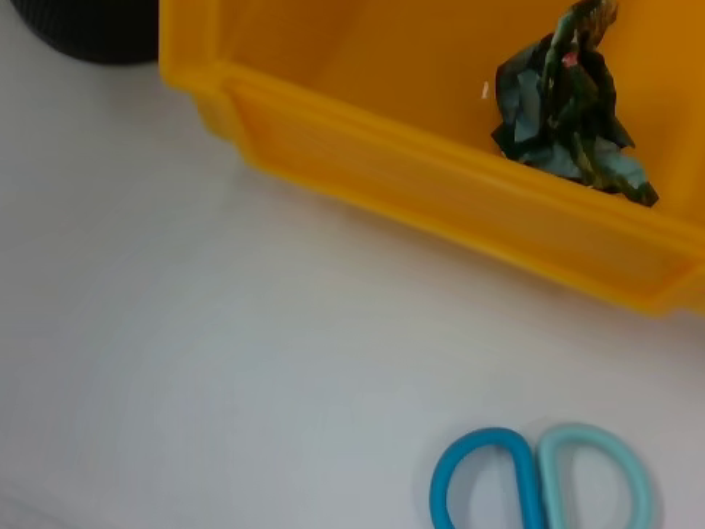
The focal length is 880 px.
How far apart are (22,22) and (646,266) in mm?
204

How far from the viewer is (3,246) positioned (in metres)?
0.25

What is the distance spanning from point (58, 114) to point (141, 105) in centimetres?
2.5

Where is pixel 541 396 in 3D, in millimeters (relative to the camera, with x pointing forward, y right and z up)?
(227, 49, -34)

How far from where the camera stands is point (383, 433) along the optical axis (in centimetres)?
22.5

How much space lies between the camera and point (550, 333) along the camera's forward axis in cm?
23.3

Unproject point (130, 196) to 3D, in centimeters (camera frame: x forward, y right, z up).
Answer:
(25.4, -6.4, 2.0)

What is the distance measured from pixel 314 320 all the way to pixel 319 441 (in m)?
0.03

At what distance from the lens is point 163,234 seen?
0.25 m

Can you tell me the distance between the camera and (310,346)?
0.23m

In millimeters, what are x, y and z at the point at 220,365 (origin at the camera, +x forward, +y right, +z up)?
(234, -35, -27)

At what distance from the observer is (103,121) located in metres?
0.26

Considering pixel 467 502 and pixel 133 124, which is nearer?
pixel 467 502

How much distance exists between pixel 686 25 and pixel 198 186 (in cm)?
15.1

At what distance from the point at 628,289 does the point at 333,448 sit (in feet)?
0.27

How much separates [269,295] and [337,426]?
1.61 inches

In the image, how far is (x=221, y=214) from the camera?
251 millimetres

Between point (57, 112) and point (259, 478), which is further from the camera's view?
point (57, 112)

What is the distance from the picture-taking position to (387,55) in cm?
26.2

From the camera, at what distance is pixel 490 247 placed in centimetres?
21.0

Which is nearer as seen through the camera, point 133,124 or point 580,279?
point 580,279
